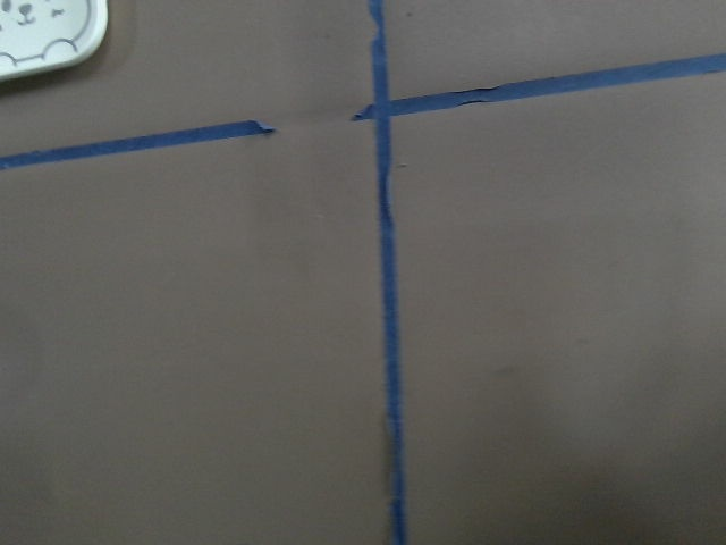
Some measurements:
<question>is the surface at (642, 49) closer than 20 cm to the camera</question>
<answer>no</answer>
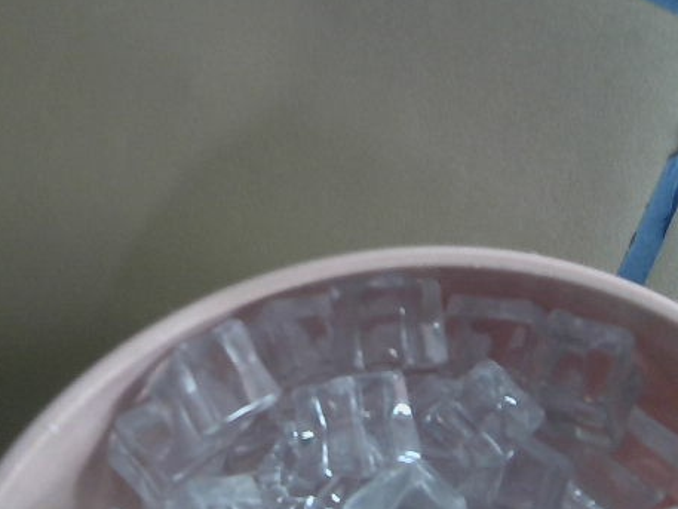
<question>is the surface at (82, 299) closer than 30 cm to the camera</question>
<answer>yes</answer>
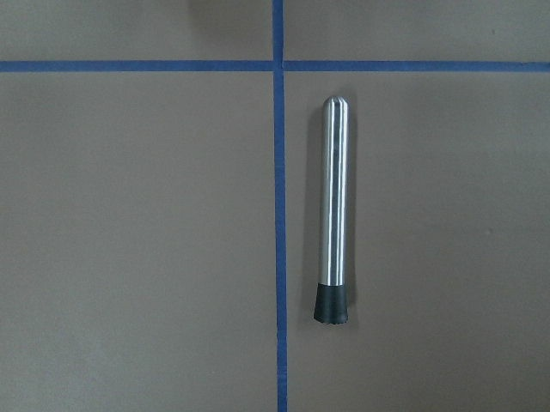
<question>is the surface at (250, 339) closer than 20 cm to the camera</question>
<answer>no</answer>
